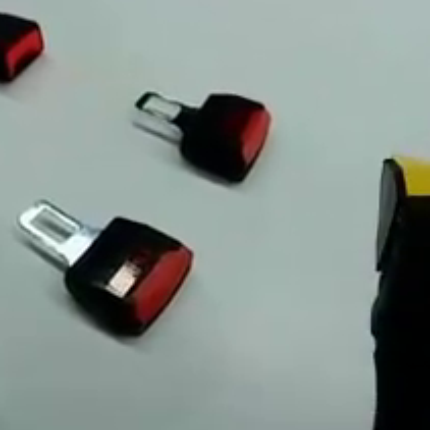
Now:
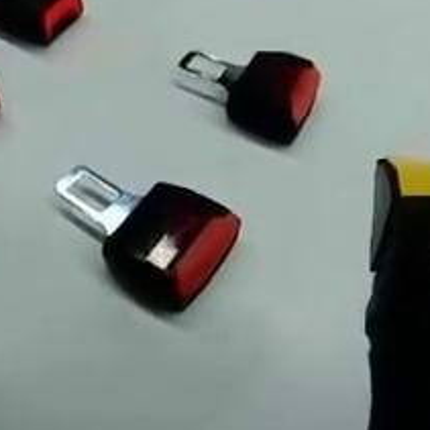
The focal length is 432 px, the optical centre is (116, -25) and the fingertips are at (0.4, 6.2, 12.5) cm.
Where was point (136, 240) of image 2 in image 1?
[96, 270]
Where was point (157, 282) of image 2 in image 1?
[116, 309]
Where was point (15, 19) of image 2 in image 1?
out of view
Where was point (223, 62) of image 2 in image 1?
[177, 103]
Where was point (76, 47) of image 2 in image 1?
[37, 86]
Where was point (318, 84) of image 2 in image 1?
[269, 126]
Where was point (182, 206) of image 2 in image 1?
[138, 239]
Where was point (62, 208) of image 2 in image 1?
[24, 240]
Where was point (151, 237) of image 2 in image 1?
[110, 267]
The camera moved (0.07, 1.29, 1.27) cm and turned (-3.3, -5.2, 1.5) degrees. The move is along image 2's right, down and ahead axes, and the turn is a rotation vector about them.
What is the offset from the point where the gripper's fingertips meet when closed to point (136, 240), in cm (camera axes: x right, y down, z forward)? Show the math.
In image 1: (96, 270)
Lens distortion: too large to triangulate
Estimated depth ~ 15.6 cm
Right of the camera ~ 0.8 cm
Down from the camera ~ 11.1 cm
Offset = (right, down, depth) - fingertips = (0.8, 11.1, 15.6) - (0.4, 6.2, 12.5) = (0.4, 4.9, 3.1) cm
Between the fingers? no
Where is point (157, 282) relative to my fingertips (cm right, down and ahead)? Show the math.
In image 1: (116, 309)
Lens distortion: too large to triangulate
Estimated depth ~ 14.0 cm
Right of the camera ~ 1.6 cm
Down from the camera ~ 12.3 cm
Offset = (right, down, depth) - fingertips = (1.6, 12.3, 14.0) - (0.4, 6.2, 12.5) = (1.2, 6.1, 1.5) cm
Between the fingers? no
